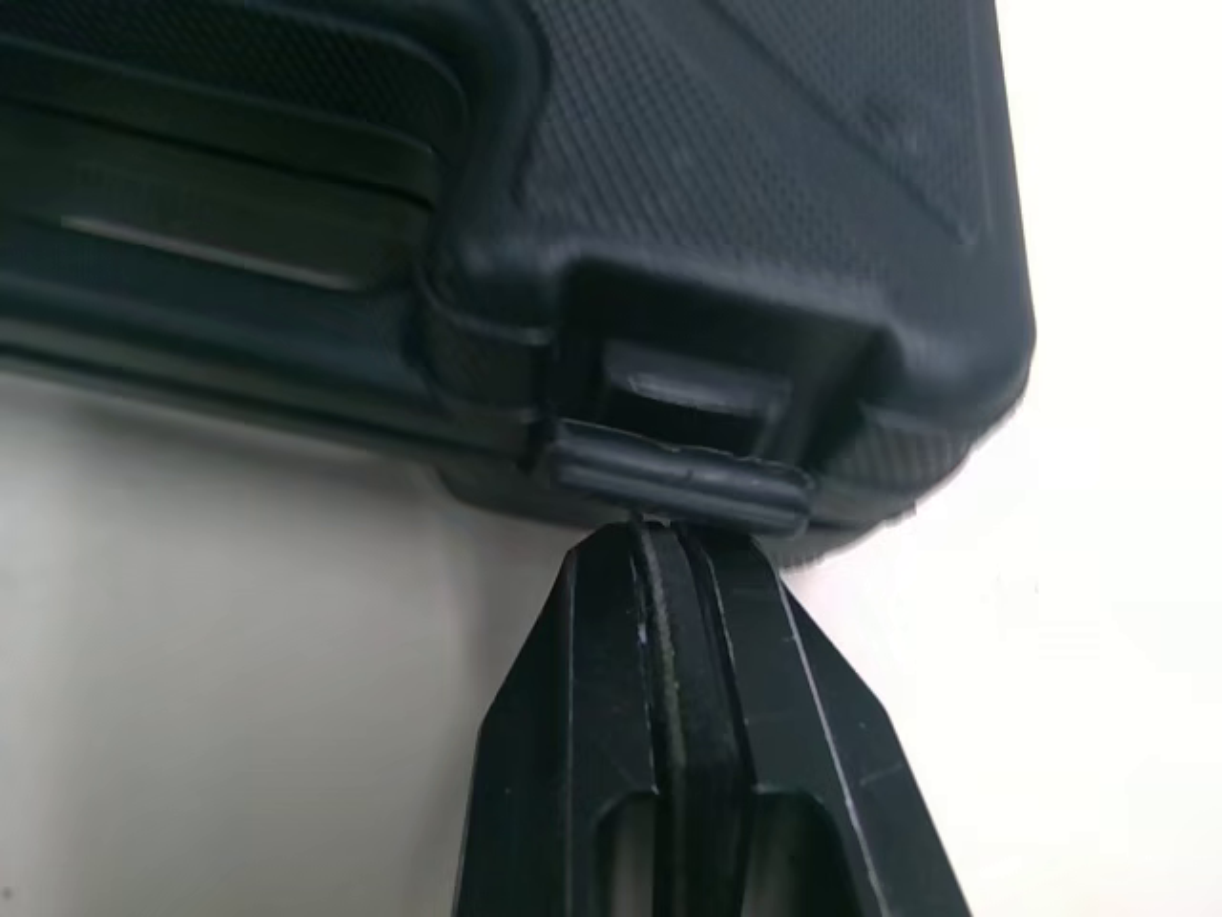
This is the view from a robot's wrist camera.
What's the distance to the hanging latch from the camera position (millimetres)? Format: JSON
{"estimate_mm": 74}
Tell me how wide the hanging latch is. I need it in millimetres. Format: JSON
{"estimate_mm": 22}
